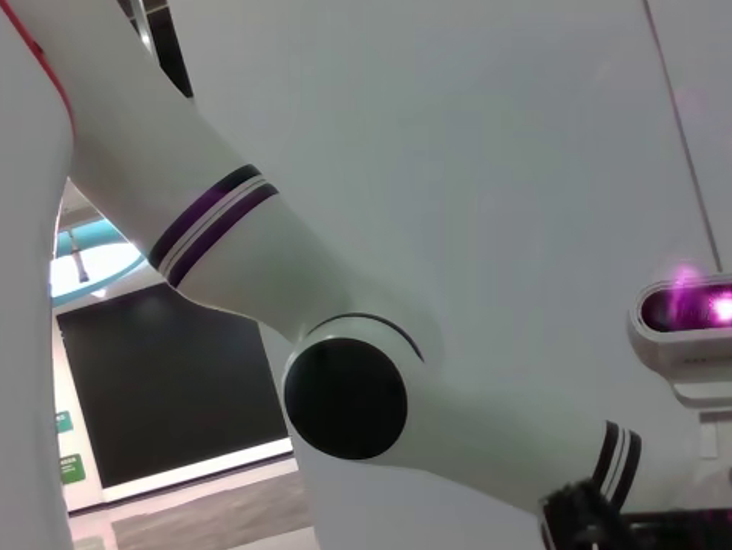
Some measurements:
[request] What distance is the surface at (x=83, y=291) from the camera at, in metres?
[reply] 4.28
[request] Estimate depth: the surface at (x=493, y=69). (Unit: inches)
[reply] 29
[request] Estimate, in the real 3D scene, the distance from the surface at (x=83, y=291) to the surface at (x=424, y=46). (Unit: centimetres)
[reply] 377
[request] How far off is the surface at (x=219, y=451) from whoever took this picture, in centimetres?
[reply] 450
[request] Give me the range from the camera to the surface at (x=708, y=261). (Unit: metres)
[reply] 0.71
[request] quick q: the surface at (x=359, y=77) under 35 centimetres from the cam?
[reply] No
